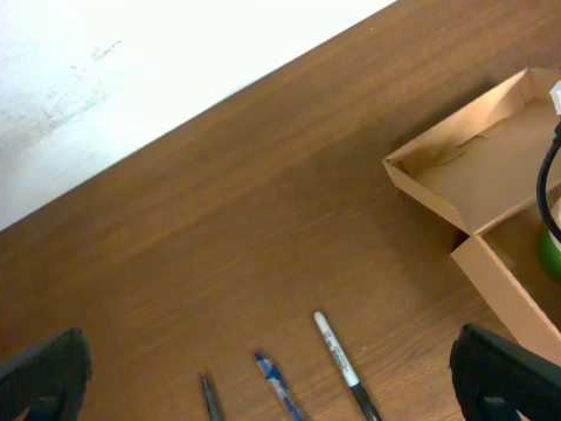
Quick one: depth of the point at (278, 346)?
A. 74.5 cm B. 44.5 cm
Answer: B
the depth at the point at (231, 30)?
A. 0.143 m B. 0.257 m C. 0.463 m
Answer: C
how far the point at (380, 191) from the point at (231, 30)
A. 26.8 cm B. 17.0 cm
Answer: A
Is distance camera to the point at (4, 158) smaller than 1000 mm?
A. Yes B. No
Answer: A
